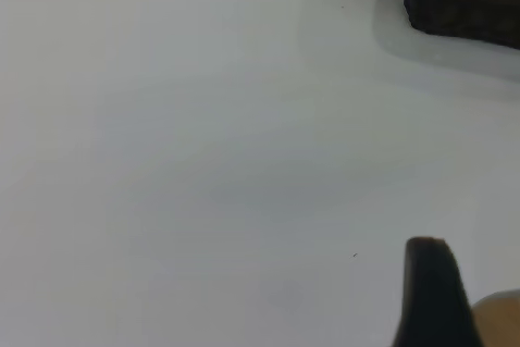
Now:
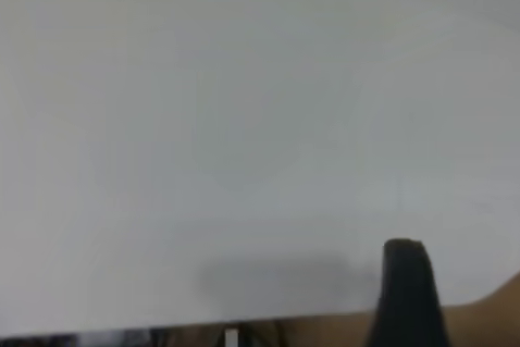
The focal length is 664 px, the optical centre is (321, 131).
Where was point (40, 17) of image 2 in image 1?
[6, 119]
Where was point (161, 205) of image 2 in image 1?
[118, 280]
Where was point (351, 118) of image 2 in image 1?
[301, 181]
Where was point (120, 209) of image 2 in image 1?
[77, 288]
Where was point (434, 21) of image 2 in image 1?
[368, 93]
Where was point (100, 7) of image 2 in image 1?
[63, 106]
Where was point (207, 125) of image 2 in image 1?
[163, 200]
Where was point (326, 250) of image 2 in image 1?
[285, 309]
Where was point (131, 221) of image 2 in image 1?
[87, 299]
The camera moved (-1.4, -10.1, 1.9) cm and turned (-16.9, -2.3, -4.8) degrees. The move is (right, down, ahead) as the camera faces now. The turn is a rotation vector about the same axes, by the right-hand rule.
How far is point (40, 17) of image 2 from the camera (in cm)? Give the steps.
Match in image 1: (6, 119)
Lens distortion: small
Corrected for the turn = (6, 119) rotated by (16.9, 2.3, 4.8) degrees = (32, -109)
Parallax in y = -109 - 17 = -126 px
Pixels from centre = -109 - 131 = -240 px
Depth = (focal length * move down - pixels from centre * move ahead) / parallax = (664 * (-10.1) - (-240) * 1.9) / (-126) = (-6706.4 - (-456)) / (-126) = -6250.4 / (-126) = 49.6 cm
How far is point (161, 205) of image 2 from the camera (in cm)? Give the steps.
Match in image 1: (118, 280)
Lens distortion: small
Corrected for the turn = (118, 280) rotated by (16.9, 2.3, 4.8) degrees = (147, 65)
Parallax in y = 65 - 205 = -140 px
Pixels from centre = 65 - 131 = -66 px
Depth = (focal length * move down - pixels from centre * move ahead) / parallax = (664 * (-10.1) - (-66) * 1.9) / (-140) = (-6706.4 - (-125.4)) / (-140) = -6581 / (-140) = 47.0 cm
